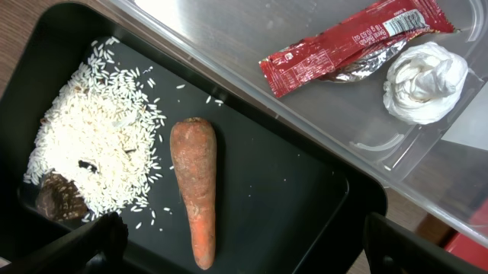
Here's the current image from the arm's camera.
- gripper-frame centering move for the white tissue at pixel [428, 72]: 119 mm right; 41 mm up
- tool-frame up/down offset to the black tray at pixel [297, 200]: 72 mm down
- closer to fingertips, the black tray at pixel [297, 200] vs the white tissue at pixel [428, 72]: the black tray
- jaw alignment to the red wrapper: 106 mm right; 71 mm up
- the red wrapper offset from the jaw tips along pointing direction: 120 mm
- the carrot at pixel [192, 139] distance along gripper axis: 84 mm
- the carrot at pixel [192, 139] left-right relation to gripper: left
